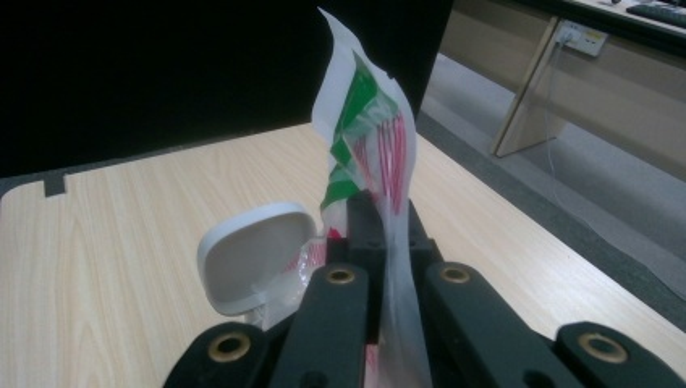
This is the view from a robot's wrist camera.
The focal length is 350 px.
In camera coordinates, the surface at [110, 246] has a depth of 38 cm.
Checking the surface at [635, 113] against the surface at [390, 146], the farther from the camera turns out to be the surface at [635, 113].
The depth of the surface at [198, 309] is 34 cm.
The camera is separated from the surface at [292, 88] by 95 cm.
